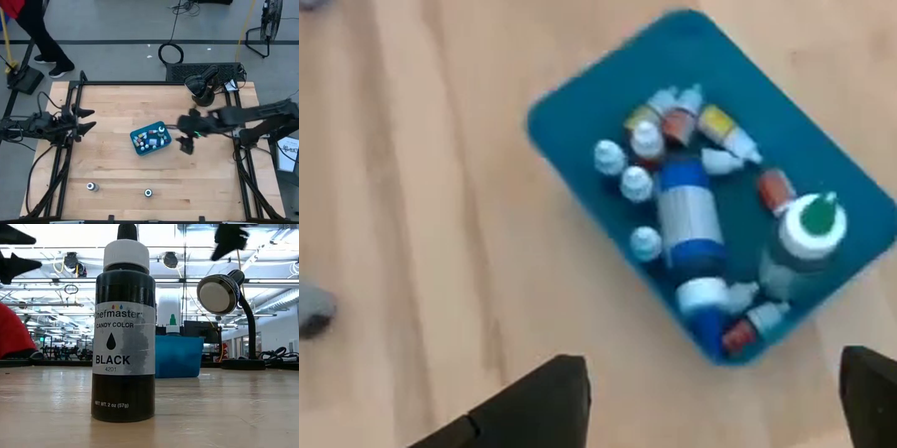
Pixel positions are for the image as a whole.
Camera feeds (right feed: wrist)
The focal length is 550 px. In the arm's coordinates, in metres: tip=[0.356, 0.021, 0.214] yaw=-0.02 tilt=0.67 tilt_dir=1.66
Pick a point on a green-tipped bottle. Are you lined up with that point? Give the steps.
Green-tipped bottle: at (808, 232)
Where the gripper would land if it went straight down: (713, 419)
Gap right in the image ~ 0.044 m
Gap up in the image ~ 0.077 m
Image right, in the arm's axes = (cos(yaw), sin(yaw)) = (cos(-0.02), sin(-0.02)) = (1.000, -0.020)
Image up, in the arm's axes = (-sin(yaw), cos(yaw)) = (0.020, 1.000)
Move = gap right * image right + gap up * image up = 0.044 * (1.000, -0.020) + 0.077 * (0.020, 1.000) = (0.046, 0.076) m
Goal = tip + move = (0.356, 0.021) + (0.046, 0.076) = (0.402, 0.097) m
Distance to move = sqrt(0.046**2 + 0.076**2) = 0.089 m
Lined up (within 0.02 m)? 0.089 >= 0.02, so no
